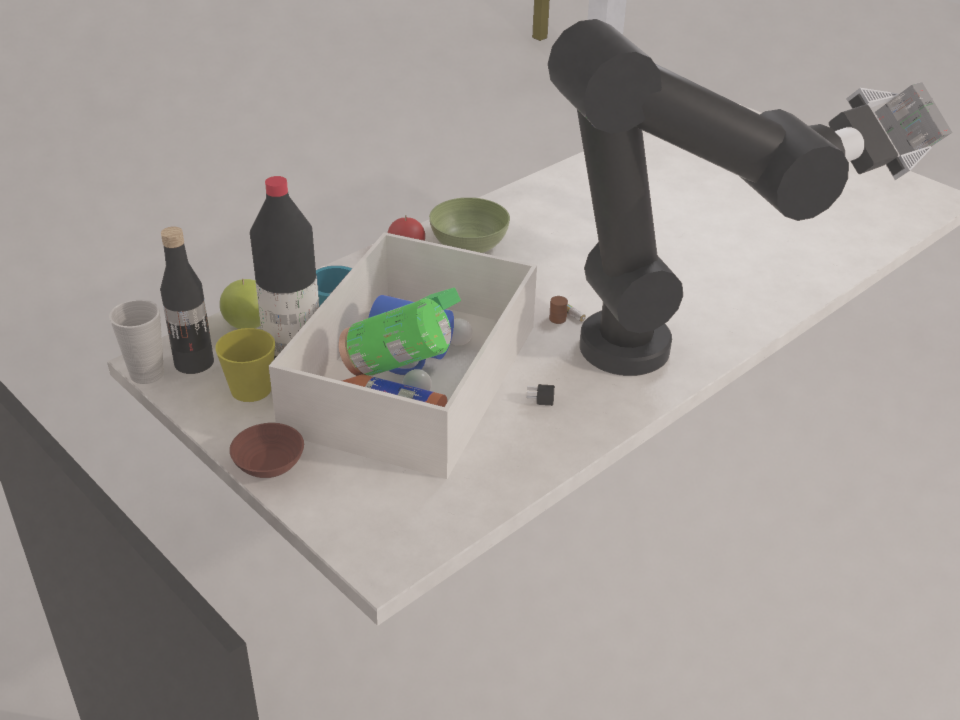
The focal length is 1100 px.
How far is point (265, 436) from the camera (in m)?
1.53
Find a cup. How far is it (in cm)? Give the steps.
Pixel: (139, 339)
Edges: (130, 301), (156, 380)
Apparent size = sqrt((156 - 130)^2 + (380 - 301)^2) = 83 px
Actual size: about 12.4 cm
Distance = focal length * actual size / apparent size = 1100 * 12.4 / 83 = 164.3 cm
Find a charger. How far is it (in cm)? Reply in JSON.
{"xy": [542, 394], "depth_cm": 160.4}
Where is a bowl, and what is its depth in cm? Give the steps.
Pixel: (267, 449)
Edges: (229, 450), (302, 450)
Apparent size = 302 - 229 = 73 px
Actual size: about 9.8 cm
Distance = focal length * actual size / apparent size = 1100 * 9.8 / 73 = 147.7 cm
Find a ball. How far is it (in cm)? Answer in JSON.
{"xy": [418, 379], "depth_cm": 159.8}
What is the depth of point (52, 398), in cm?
282.8
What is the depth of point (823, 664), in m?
2.21
